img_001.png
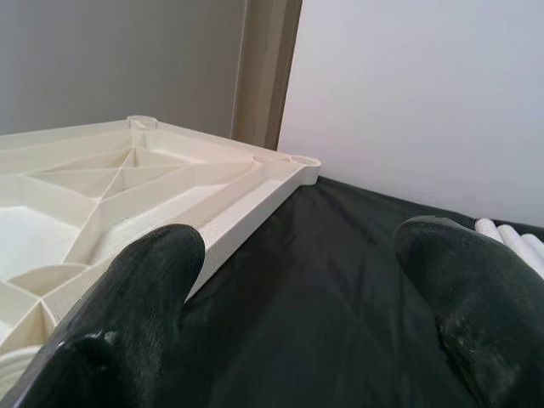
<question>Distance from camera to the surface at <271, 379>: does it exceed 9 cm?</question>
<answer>Yes</answer>
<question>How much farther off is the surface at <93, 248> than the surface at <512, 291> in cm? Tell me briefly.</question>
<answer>by 21.9 cm</answer>
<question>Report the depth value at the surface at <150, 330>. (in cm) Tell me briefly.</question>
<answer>It's 6.7 cm away.</answer>
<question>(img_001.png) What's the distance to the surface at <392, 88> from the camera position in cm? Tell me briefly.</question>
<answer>It's roughly 54.9 cm from the lens.</answer>
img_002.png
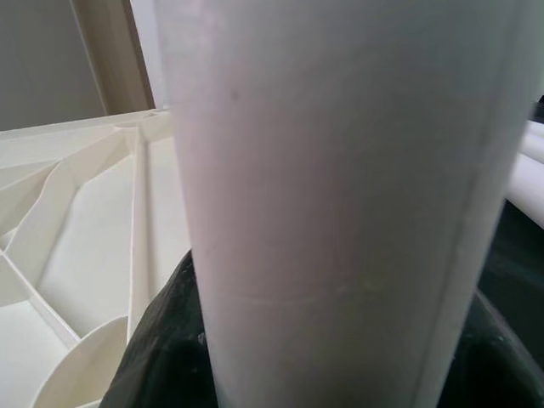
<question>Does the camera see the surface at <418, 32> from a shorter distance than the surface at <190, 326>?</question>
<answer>Yes</answer>
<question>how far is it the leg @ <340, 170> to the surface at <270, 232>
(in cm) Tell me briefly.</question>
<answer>That's roughly 1.4 cm.</answer>
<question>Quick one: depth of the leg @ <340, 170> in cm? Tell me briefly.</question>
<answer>The leg @ <340, 170> sits about 4.6 cm away.</answer>
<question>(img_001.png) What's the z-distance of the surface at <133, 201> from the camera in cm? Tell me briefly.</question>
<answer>The depth is 36.0 cm.</answer>
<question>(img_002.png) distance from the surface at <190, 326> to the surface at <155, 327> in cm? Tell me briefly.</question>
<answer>Looks like 0.6 cm.</answer>
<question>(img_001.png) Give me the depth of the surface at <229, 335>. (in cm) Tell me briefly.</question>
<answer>Its depth is about 22.9 cm.</answer>
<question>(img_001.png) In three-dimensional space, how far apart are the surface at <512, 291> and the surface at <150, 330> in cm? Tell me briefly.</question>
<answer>Somewhere around 6.9 cm.</answer>
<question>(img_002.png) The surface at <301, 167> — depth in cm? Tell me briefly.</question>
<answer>Close to 4.7 cm.</answer>
